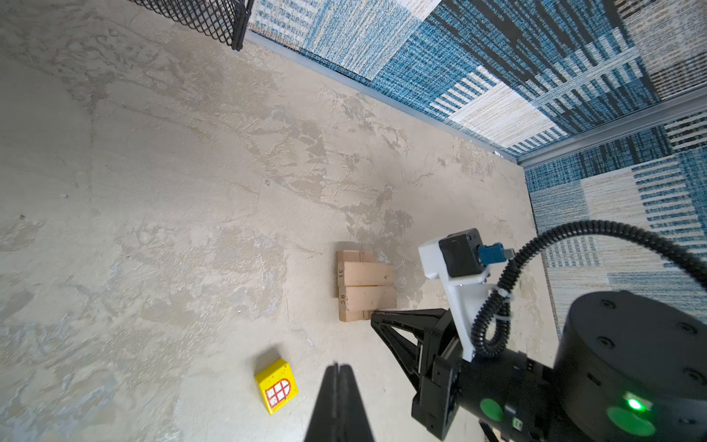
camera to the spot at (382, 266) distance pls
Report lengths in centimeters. Measured from the camera, the spot at (382, 266) is 30.3 cm away.
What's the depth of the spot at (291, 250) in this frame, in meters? From the viewpoint of this photo, the spot at (291, 250) is 0.275 m away.
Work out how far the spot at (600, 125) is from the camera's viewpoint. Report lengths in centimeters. The spot at (600, 125) appears at a camera distance of 58.0 cm.
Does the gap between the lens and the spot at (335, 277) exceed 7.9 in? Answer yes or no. yes
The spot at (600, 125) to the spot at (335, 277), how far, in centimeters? The Euclidean distance from the spot at (600, 125) to the spot at (335, 277) measures 72.8 cm.
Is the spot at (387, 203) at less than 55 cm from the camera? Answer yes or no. yes
